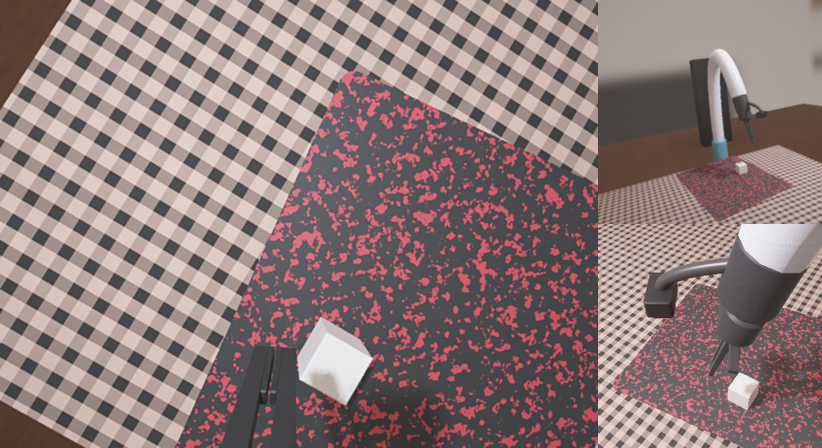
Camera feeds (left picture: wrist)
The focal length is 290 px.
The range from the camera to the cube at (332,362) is 20.2 cm.
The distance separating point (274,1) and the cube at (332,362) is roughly 28.4 cm.
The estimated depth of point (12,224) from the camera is 22.9 cm.
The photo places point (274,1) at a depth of 24.0 cm.
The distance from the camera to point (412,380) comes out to 24.2 cm.
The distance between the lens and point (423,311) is 24.3 cm.
